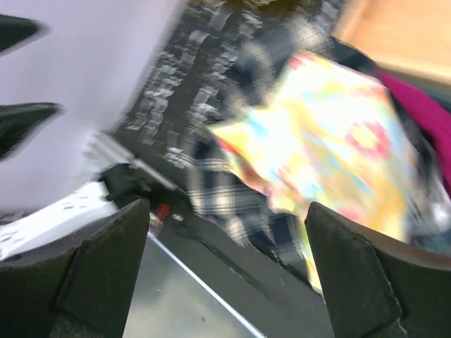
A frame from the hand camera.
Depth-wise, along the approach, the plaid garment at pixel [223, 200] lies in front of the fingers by 151 mm.
